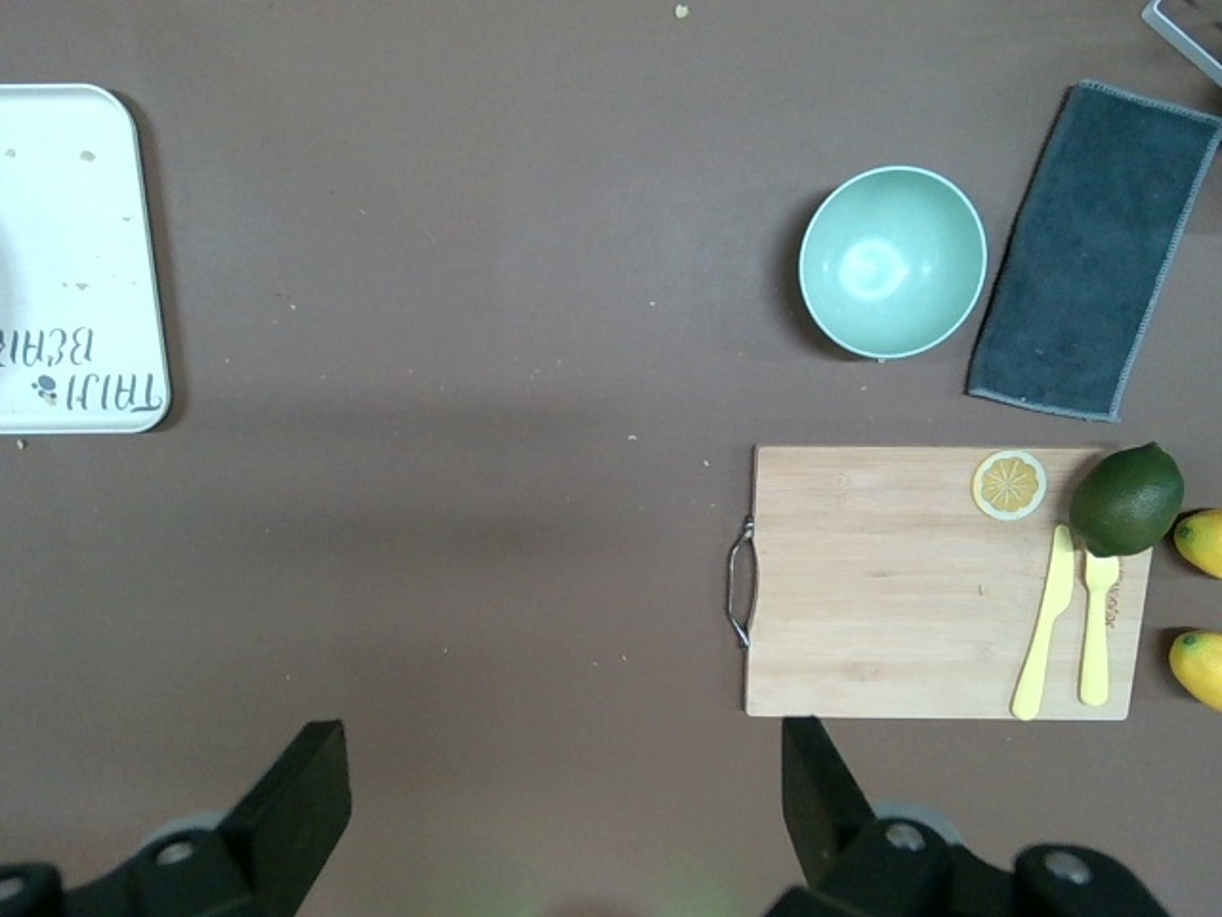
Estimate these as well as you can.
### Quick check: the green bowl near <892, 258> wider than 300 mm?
No

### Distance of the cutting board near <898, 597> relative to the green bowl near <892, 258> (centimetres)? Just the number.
27.3

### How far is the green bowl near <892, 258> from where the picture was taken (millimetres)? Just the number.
562

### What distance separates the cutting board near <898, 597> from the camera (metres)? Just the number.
0.612

